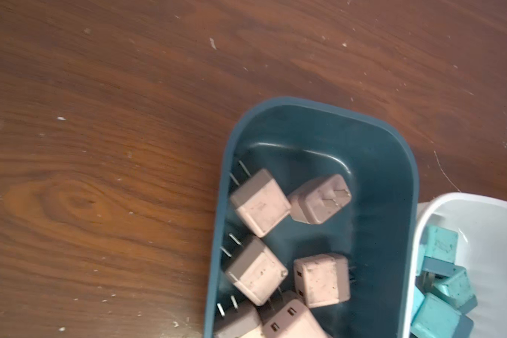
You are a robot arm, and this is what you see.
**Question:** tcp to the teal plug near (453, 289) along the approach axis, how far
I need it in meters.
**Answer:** It's 0.13 m.

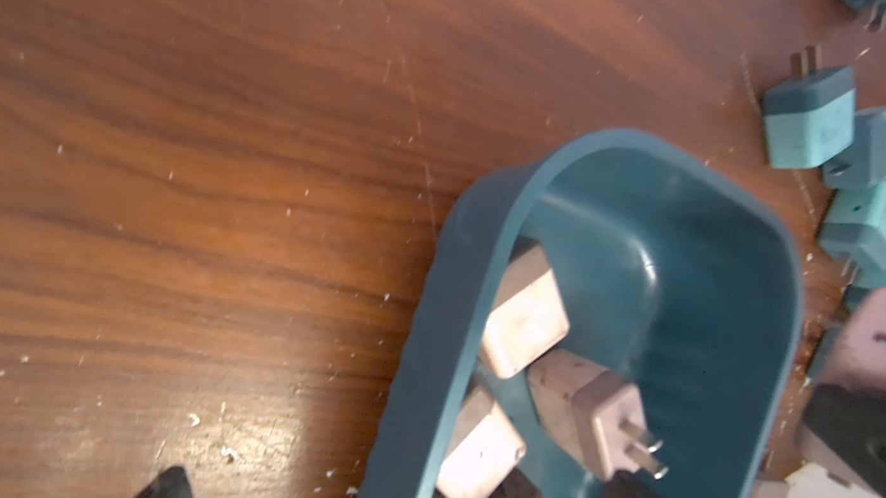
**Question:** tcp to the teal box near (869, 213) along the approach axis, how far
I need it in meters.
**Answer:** It's 0.18 m.

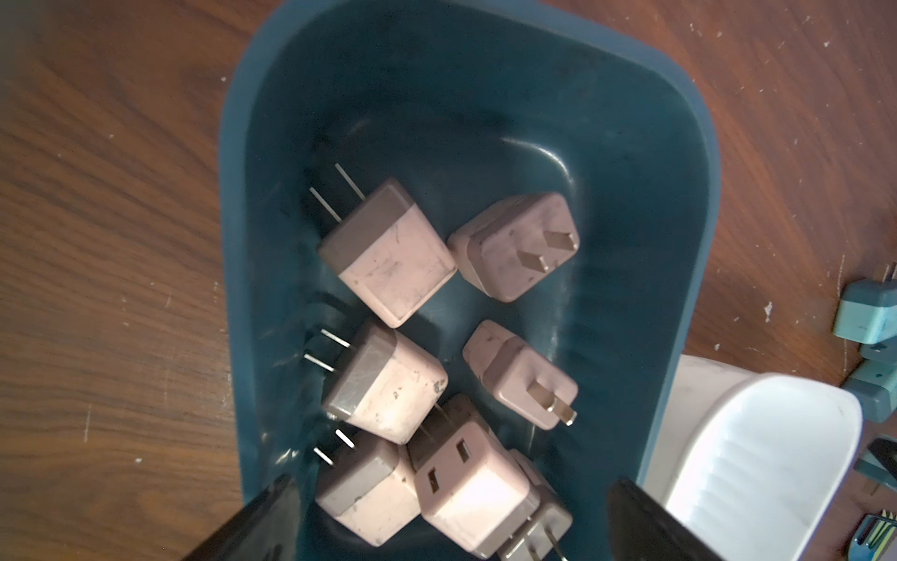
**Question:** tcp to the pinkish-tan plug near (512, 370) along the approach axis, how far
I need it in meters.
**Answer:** It's 0.04 m.

